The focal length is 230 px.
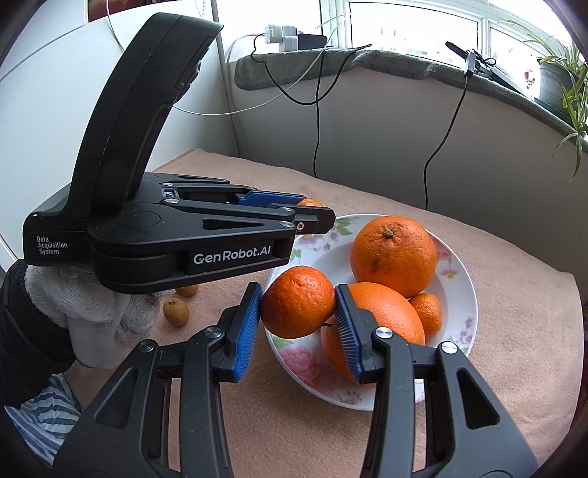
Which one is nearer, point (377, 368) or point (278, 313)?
point (377, 368)

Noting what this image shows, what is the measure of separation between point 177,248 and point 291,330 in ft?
0.21

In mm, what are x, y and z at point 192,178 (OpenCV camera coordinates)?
(-76, -40, 151)

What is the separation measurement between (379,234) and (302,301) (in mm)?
95

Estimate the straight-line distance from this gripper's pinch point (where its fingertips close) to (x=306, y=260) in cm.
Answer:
7.5

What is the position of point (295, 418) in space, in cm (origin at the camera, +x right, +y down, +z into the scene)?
(0.0, 13.3, 12.1)

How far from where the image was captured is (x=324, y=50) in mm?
314

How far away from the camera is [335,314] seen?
109mm

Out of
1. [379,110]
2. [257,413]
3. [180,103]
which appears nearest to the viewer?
[257,413]

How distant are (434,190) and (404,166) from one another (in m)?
0.07

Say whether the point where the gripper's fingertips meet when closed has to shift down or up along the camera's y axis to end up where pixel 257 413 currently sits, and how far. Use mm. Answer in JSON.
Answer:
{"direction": "down", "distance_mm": 96}

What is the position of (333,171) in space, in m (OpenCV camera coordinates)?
(0.083, -0.129, 0.468)

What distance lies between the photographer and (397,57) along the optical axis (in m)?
0.26

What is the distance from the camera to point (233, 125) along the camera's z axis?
557 mm

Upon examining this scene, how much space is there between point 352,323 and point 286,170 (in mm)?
309

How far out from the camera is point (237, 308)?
0.10 m

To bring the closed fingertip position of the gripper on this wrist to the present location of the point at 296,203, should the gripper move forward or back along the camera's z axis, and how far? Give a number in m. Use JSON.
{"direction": "forward", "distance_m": 0.035}

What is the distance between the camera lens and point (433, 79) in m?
0.24

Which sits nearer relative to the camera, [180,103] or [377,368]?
[377,368]

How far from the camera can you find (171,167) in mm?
421

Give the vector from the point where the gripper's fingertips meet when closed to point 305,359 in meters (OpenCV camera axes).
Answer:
(0.006, 0.051, 0.009)

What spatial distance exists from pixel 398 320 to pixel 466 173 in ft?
1.15

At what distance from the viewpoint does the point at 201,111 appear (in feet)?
1.50

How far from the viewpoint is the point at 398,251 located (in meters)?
0.15

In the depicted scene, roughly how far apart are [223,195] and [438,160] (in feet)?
1.20

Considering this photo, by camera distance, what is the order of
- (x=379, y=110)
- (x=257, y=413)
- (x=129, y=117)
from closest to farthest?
(x=129, y=117) < (x=257, y=413) < (x=379, y=110)

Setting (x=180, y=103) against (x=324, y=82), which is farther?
(x=180, y=103)
